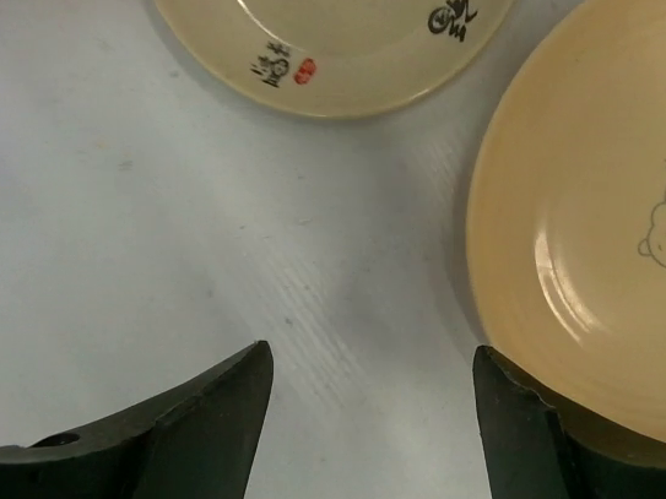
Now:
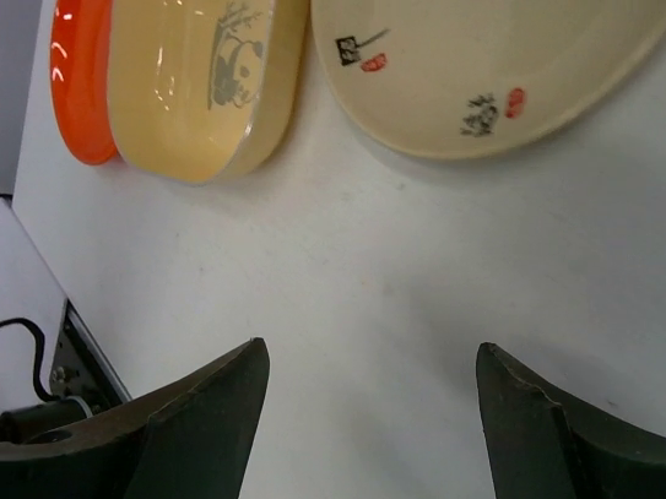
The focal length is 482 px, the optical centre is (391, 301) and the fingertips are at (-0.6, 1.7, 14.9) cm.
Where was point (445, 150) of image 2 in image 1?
[233, 78]
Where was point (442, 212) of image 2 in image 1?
[206, 121]
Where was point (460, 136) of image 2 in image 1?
[250, 72]
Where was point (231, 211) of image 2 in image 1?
out of view
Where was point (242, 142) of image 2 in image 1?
out of view
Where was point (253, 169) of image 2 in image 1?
out of view
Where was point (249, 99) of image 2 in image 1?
out of view
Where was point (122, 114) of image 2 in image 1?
out of view
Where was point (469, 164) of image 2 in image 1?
[248, 101]
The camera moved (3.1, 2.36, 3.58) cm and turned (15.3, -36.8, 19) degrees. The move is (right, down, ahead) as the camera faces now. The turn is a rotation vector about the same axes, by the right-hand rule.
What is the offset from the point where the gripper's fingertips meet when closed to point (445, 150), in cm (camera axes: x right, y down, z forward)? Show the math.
Same point in image 1: (233, 78)
Lens distortion: small
Corrected for the turn = (233, 78) rotated by (-15.3, 36.8, -19) degrees = (511, 232)
Disparity in y = 232 - 150 = 82 px
Pixels from centre = 232 - 301 = -69 px
Depth = (focal length × move down - pixels from centre × move ahead) / disparity = (482 × 2.36 - (-69) × 3.58) / 82 = (1137.52 - (-247.02)) / 82 = 1384.54 / 82 = 16.9 cm
Right of the camera = (x - centre x) × depth / focal length = (445 - 391) × 16.9 / 482 = 1.9 cm
Down from the camera = (y - centre y) × depth / focal length = (150 - 301) × 16.9 / 482 = -5.3 cm
From the fingertips = (right, down, depth) - fingertips = (1.9, -5.3, 16.9) - (-0.6, 1.7, 14.9) = (2.5, -7.0, 2.0) cm
Between the fingers? no
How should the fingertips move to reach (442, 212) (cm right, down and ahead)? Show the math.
Same point in image 1: (206, 121)
Lens distortion: small
Corrected for the turn = (206, 121) rotated by (-15.3, 36.8, -19) degrees = (501, 277)
Disparity in y = 277 - 212 = 65 px
Pixels from centre = 277 - 301 = -24 px
Depth = (focal length × move down - pixels from centre × move ahead) / disparity = (482 × 2.36 - (-24) × 3.58) / 65 = (1137.52 - (-85.92)) / 65 = 1223.44 / 65 = 18.8 cm
Right of the camera = (x - centre x) × depth / focal length = (442 - 391) × 18.8 / 482 = 2.0 cm
Down from the camera = (y - centre y) × depth / focal length = (212 - 301) × 18.8 / 482 = -3.5 cm
From the fingertips = (right, down, depth) - fingertips = (2.0, -3.5, 18.8) - (-0.6, 1.7, 14.9) = (2.6, -5.2, 3.9) cm
Between the fingers? no
